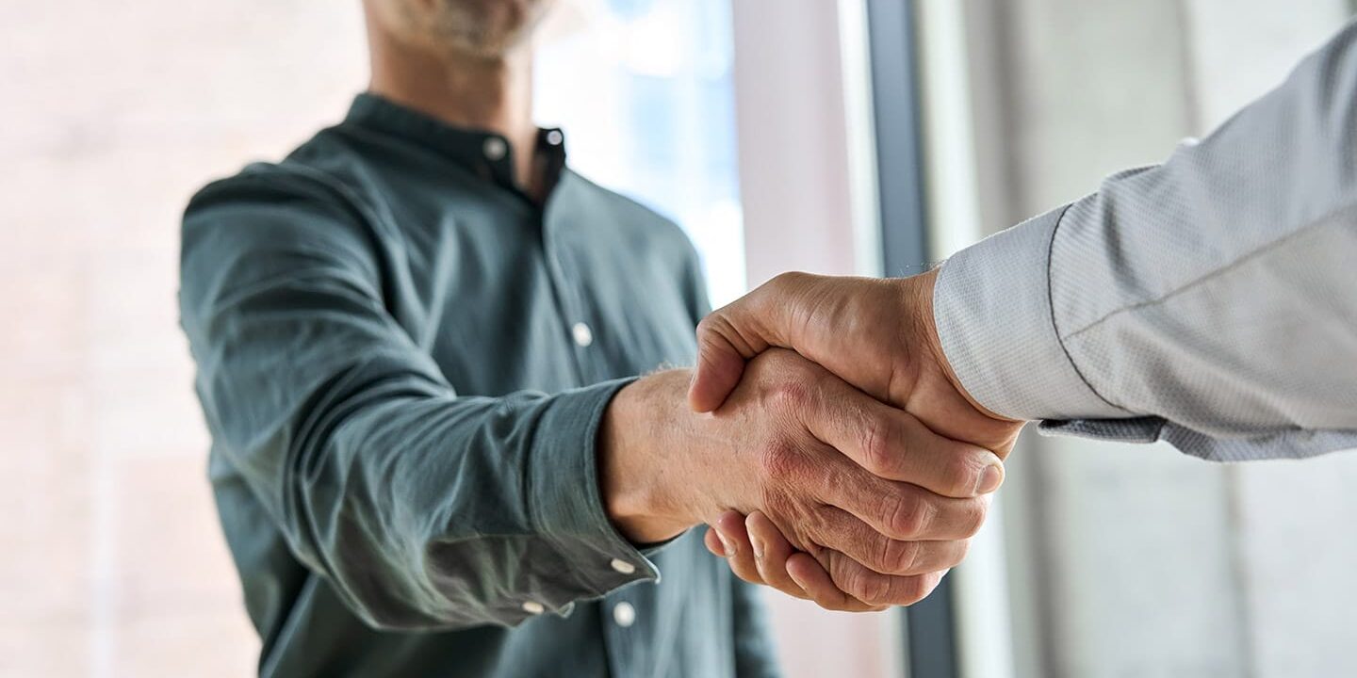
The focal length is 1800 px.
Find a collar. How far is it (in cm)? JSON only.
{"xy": [456, 138], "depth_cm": 116.3}
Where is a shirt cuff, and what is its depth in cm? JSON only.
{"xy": [580, 495], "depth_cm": 82.3}
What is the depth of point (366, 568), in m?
0.889
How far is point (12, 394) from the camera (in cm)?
131.1
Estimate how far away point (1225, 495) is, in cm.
118.4
